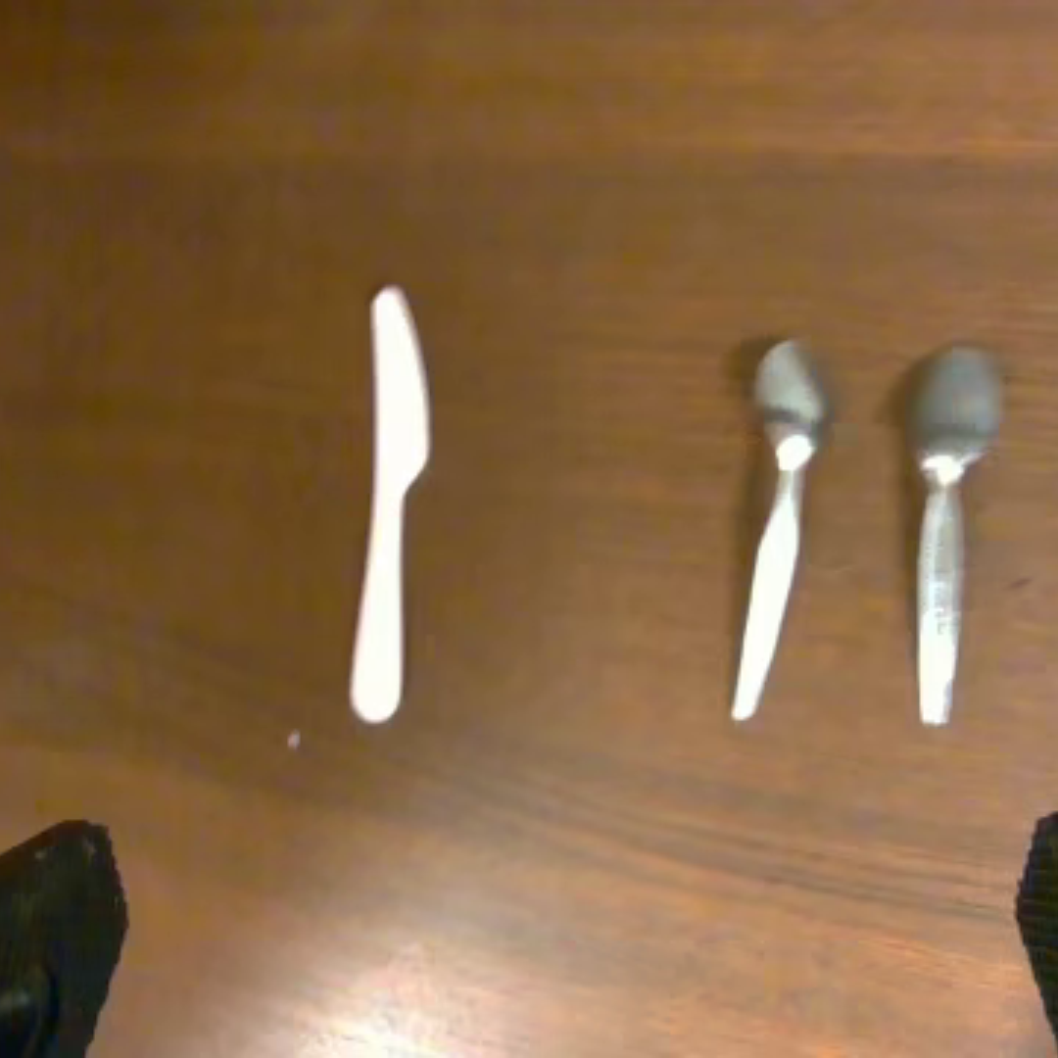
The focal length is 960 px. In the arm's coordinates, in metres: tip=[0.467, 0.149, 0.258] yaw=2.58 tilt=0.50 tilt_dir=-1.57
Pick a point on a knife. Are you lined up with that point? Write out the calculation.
Knife: pixel (404, 424)
Where the gripper would land: (780, 599)
Gap right in the picture ≈ -0.153 m
Gap up in the picture ≈ 0.065 m
Picture right, in the arm's axes = (cos(yaw), sin(yaw)) = (cos(2.58), sin(2.58)) = (-0.846, 0.533)
Picture up, in the arm's axes = (-sin(yaw), cos(yaw)) = (-0.533, -0.846)
Move = gap right × picture right + gap up × picture up = -0.153 × (-0.846, 0.533) + 0.065 × (-0.533, -0.846) = (0.095, -0.137) m
New position = tip + move = (0.467, 0.149) + (0.095, -0.137) = (0.562, 0.012) m
Length of the move = √(0.095² + (-0.137)²) = 0.167 m
Lined up (within 0.02 m)? 0.167 ≥ 0.02, so no
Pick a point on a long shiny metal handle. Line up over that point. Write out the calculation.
Long shiny metal handle: pixel (774, 559)
Where the gripper would land: (780, 599)
Gap right in the picture ≈ -0.003 m
Gap up in the picture ≈ 0.015 m
Picture right, in the arm's axes = (cos(yaw), sin(yaw)) = (cos(2.58), sin(2.58)) = (-0.846, 0.533)
Picture up, in the arm's axes = (-sin(yaw), cos(yaw)) = (-0.533, -0.846)
Move = gap right × picture right + gap up × picture up = -0.003 × (-0.846, 0.533) + 0.015 × (-0.533, -0.846) = (-0.005, -0.014) m
New position = tip + move = (0.467, 0.149) + (-0.005, -0.014) = (0.462, 0.135) m
Length of the move = √((-0.005)² + (-0.014)²) = 0.015 m
Already lined up (within 0.02 m)? 0.015 < 0.02, so yes
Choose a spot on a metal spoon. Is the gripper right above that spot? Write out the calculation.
Metal spoon: pixel (959, 392)
Where the gripper would land: (780, 599)
Gap right in the picture ≈ 0.059 m
Gap up in the picture ≈ 0.075 m
Picture right, in the arm's axes = (cos(yaw), sin(yaw)) = (cos(2.58), sin(2.58)) = (-0.846, 0.533)
Picture up, in the arm's axes = (-sin(yaw), cos(yaw)) = (-0.533, -0.846)
Move = gap right × picture right + gap up × picture up = 0.059 × (-0.846, 0.533) + 0.075 × (-0.533, -0.846) = (-0.090, -0.032) m
New position = tip + move = (0.467, 0.149) + (-0.090, -0.032) = (0.377, 0.117) m
Length of the move = √((-0.090)² + (-0.032)²) = 0.096 m
Lined up (within 0.02 m)? 0.096 ≥ 0.02, so no
